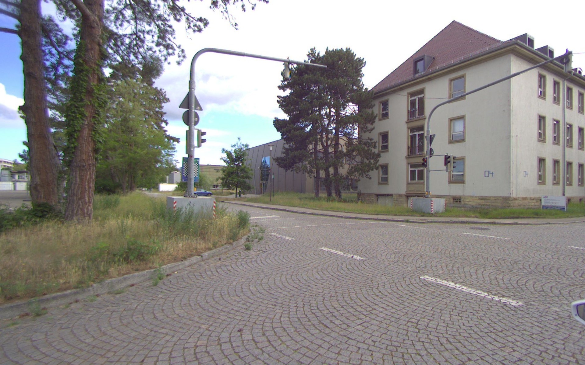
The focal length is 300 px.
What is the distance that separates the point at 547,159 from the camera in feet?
86.9

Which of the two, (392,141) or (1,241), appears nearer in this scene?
(1,241)

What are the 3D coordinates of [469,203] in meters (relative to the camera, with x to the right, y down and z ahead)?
(14.30, 1.44, 24.62)

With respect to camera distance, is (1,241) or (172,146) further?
(172,146)

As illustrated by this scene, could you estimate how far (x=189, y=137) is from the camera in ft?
35.3

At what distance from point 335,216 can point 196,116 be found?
8313mm

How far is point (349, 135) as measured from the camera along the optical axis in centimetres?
3856

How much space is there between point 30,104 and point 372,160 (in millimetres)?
26268

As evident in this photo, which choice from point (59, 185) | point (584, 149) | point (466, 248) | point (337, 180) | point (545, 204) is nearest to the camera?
point (466, 248)

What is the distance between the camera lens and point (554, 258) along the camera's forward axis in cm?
644

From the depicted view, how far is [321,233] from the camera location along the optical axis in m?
9.63

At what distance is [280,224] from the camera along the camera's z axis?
11911 millimetres

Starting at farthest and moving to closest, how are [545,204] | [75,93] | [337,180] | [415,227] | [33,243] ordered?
[337,180], [545,204], [415,227], [75,93], [33,243]

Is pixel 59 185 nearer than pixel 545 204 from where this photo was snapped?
Yes

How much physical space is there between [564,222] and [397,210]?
7562 millimetres

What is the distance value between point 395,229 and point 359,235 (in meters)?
2.03

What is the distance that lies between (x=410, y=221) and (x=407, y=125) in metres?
19.6

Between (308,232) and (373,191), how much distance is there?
26.3 meters

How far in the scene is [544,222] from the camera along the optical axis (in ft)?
46.4

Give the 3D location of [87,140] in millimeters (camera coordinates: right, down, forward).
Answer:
(-5985, -1225, 8666)

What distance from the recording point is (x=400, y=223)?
41.8 ft

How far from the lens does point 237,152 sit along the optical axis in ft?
128

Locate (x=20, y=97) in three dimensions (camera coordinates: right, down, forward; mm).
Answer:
(-8219, -2511, 8980)
